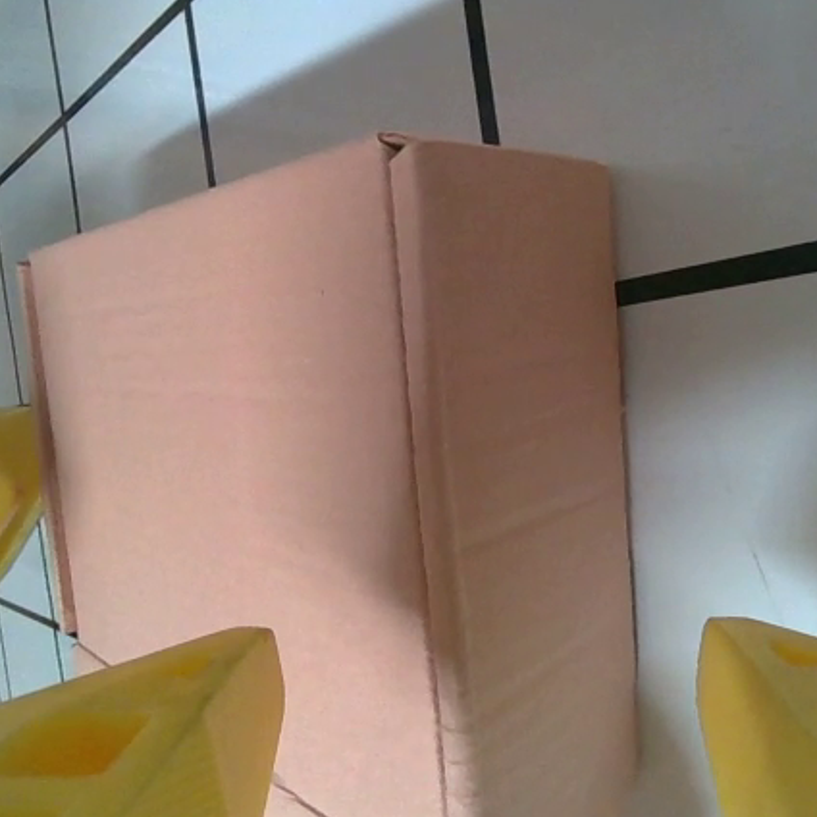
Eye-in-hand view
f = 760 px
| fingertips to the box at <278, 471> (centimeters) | 4.5 |
